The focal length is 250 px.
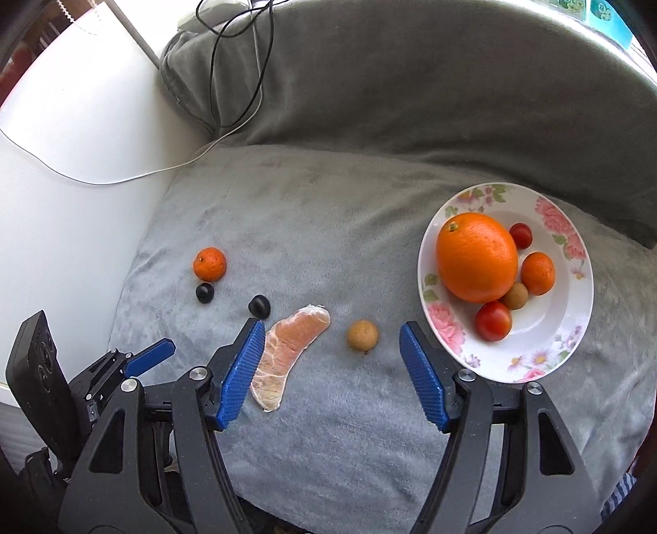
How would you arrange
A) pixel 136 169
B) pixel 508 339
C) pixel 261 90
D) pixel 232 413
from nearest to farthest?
pixel 232 413, pixel 508 339, pixel 261 90, pixel 136 169

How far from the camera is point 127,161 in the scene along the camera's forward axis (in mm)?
290

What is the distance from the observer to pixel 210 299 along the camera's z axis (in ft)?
0.886

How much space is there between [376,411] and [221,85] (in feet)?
1.437

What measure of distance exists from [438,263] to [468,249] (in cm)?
2.9

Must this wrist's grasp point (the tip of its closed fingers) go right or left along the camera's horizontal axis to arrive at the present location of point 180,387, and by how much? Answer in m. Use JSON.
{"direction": "left", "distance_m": 0.049}

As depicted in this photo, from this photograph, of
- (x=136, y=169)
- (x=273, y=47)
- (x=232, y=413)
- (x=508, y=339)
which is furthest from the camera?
(x=136, y=169)

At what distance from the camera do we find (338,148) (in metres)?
0.323

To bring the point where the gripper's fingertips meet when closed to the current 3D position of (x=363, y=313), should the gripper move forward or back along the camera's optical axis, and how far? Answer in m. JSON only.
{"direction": "forward", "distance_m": 0.092}

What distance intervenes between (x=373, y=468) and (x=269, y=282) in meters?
0.210

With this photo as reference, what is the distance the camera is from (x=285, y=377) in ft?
0.698

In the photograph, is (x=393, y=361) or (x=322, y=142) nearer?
(x=393, y=361)

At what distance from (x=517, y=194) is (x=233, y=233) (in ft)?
1.057

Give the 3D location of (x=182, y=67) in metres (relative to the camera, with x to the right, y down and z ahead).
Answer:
(-0.220, -0.287, 0.247)

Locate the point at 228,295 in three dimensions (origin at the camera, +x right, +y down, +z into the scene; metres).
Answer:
(-0.115, 0.041, 0.270)

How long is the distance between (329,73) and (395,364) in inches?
11.62

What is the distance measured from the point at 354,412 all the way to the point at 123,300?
40.3cm

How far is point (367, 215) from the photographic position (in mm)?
253

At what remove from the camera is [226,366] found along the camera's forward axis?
0.079 m

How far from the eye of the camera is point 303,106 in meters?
0.278

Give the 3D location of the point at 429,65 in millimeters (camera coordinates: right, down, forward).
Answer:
(92, -178, 169)

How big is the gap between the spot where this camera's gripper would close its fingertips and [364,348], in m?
0.074

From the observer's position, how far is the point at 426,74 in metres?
0.180

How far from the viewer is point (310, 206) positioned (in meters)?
0.279

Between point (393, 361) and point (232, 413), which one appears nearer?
point (232, 413)

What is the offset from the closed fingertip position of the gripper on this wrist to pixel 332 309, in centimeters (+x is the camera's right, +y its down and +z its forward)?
(0.1, 1.0, 10.1)
